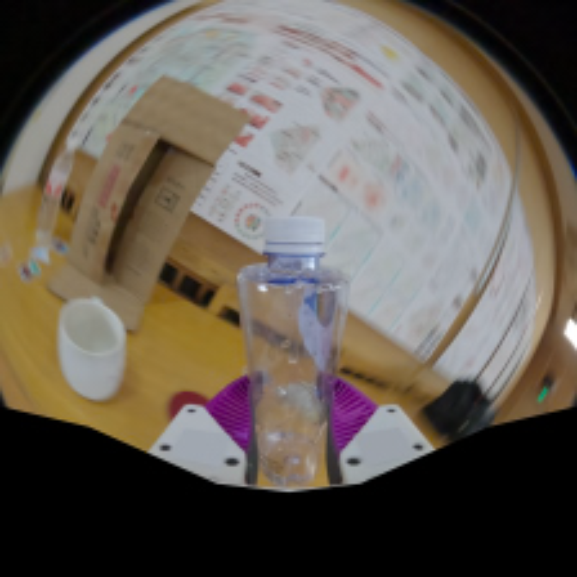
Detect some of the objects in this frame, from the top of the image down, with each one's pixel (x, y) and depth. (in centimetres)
- cardboard box: [135, 204]; 33.0 cm
- dark red round object: [184, 397]; 28.0 cm

